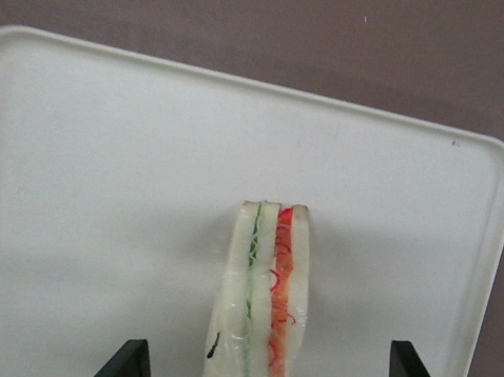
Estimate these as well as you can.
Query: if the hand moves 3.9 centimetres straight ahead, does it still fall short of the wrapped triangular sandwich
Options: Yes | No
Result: Yes
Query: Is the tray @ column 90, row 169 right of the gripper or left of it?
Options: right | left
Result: left
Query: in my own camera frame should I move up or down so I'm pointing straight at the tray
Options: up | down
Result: up
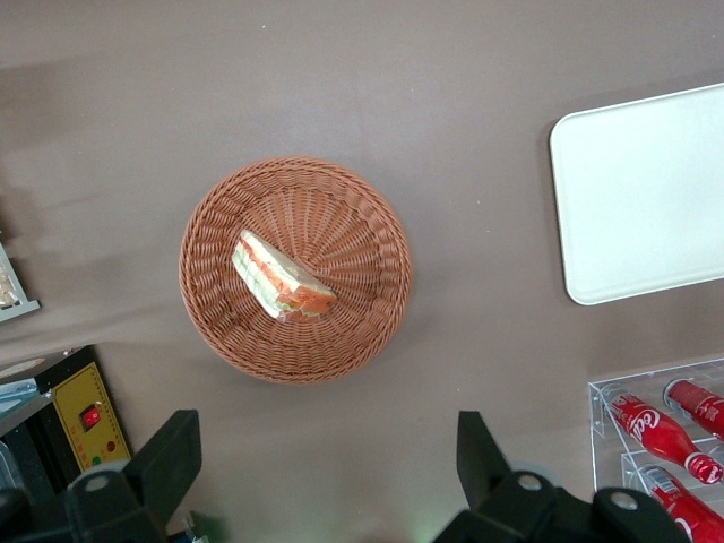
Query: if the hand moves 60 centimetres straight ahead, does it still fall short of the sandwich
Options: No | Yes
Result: No
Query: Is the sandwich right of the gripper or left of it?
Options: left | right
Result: left
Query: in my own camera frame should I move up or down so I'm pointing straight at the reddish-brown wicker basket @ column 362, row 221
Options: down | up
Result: up
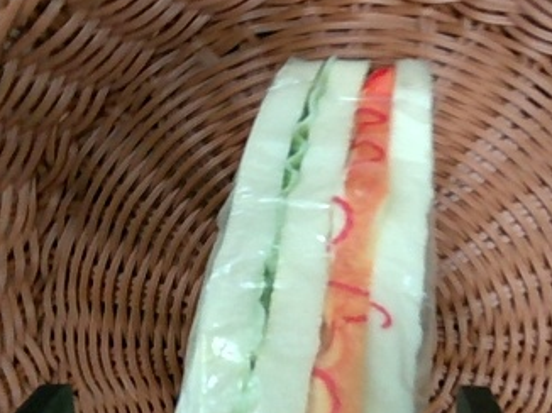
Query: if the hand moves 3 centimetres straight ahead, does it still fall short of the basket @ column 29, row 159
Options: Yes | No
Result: Yes
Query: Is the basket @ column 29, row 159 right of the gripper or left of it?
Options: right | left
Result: left
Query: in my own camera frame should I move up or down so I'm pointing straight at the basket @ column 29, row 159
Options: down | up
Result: up
